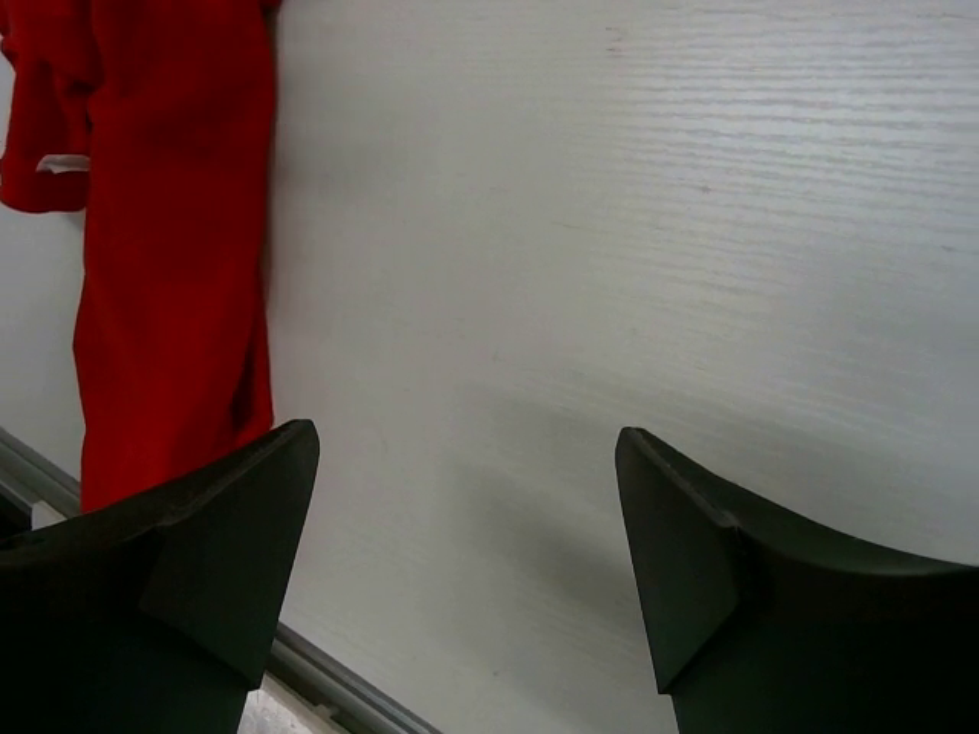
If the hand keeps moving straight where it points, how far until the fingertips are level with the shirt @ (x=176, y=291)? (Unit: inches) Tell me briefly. 5.2 inches along the approach axis.
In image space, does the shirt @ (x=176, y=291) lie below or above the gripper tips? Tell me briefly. In the picture, the shirt @ (x=176, y=291) is above the gripper tips.
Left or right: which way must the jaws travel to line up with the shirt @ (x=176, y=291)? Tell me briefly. The answer is left.
